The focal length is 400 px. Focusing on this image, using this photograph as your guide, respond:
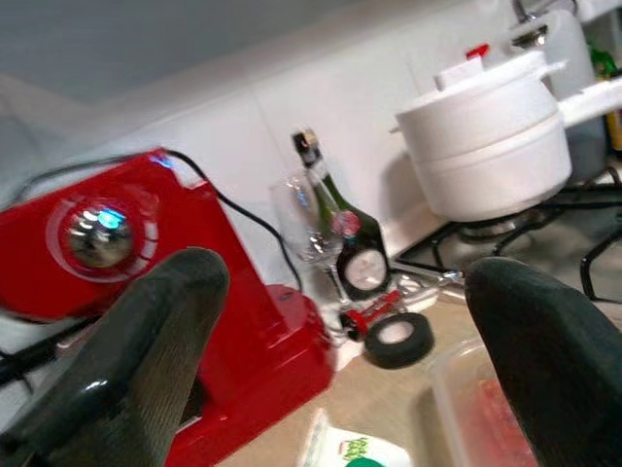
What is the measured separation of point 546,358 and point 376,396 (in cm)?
31.4

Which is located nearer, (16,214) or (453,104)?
(16,214)

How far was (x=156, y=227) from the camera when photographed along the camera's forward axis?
0.340 meters

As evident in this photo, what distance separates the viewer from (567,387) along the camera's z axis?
2.50 inches

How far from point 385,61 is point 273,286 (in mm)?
425

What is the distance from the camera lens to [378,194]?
664 mm

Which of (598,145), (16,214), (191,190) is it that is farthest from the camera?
(598,145)

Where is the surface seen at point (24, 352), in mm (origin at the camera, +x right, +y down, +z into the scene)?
(-287, 118, 390)

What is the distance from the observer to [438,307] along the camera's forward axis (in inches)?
17.65

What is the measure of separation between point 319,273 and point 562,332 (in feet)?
1.580

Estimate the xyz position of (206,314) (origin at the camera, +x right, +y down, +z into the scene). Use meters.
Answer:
(-0.024, 0.018, 0.088)

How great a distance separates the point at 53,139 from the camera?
480 millimetres

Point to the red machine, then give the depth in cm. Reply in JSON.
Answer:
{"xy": [245, 341], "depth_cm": 38.0}

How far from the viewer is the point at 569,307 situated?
0.218 ft

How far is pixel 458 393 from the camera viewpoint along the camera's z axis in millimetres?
248

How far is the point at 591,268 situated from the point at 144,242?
0.419 metres

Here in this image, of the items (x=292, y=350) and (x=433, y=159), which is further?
(x=433, y=159)

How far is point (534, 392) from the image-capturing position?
7.3 centimetres
